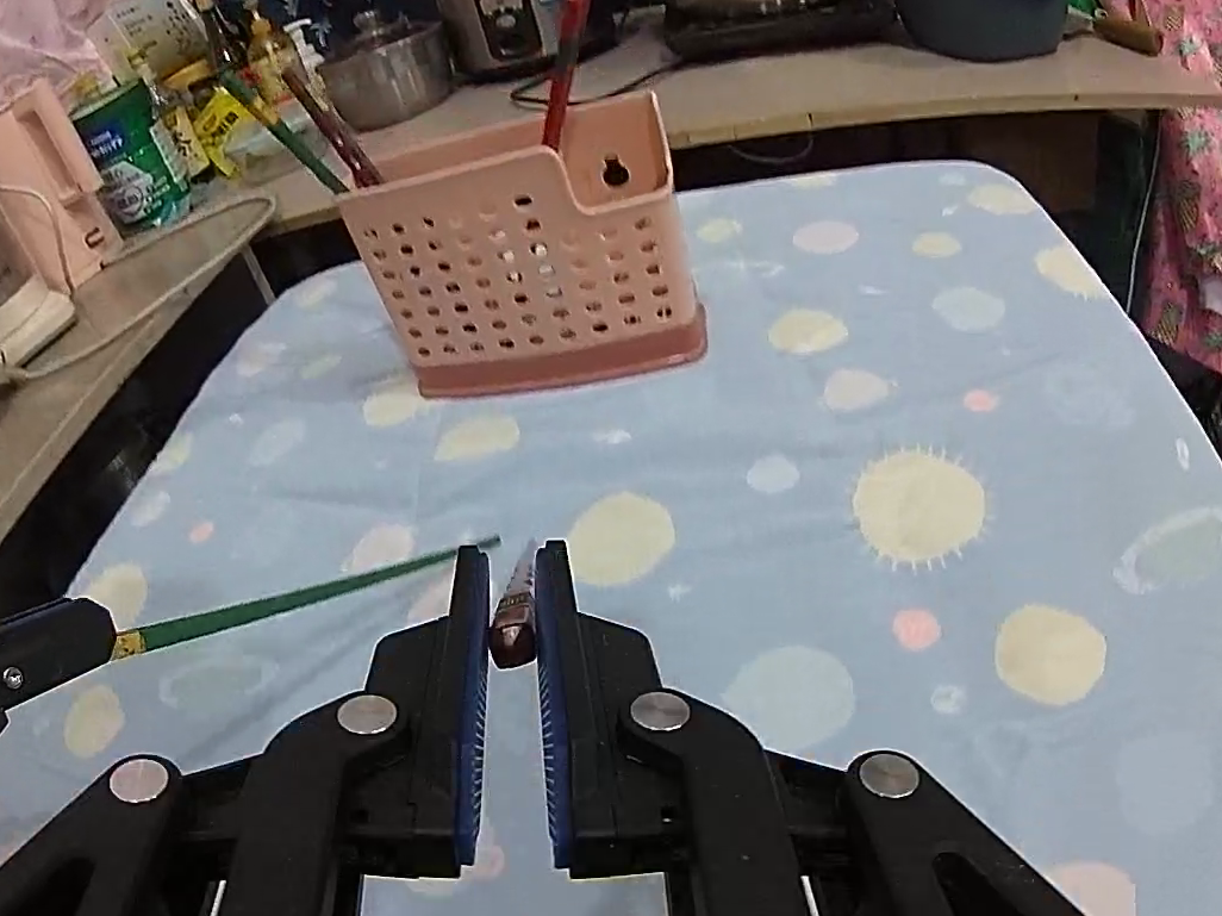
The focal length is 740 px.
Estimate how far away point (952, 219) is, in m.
0.45
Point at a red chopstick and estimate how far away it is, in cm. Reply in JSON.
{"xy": [572, 25], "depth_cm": 31.4}
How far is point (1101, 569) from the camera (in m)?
0.22
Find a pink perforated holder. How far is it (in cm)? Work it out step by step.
Location: (519, 262)
Edge pixels: (378, 289), (680, 223)
Apparent size = √((680 - 378)² + (289 - 223)²) = 309 px
Physical size ≈ 17.9 cm
Distance = focal length · physical size / apparent size = 740 · 17.9 / 309 = 42.9 cm
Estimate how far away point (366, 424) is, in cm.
47.3
